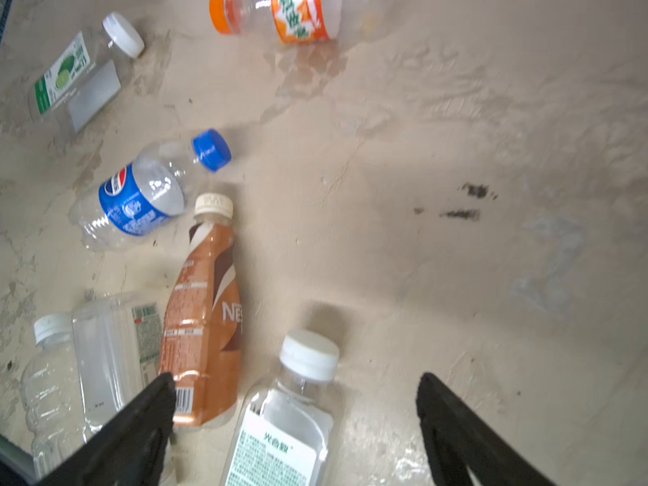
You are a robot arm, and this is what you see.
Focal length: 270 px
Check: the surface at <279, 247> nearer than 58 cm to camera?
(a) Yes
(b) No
(a)

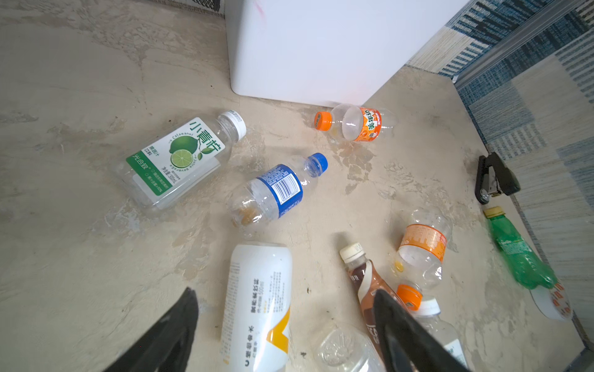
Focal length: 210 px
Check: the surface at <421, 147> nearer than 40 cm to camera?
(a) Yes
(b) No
(b)

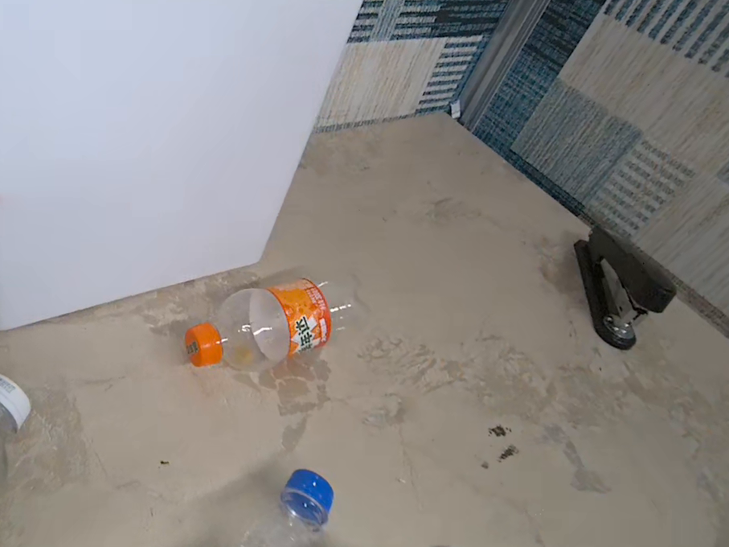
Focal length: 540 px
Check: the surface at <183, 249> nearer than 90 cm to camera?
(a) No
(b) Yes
(b)

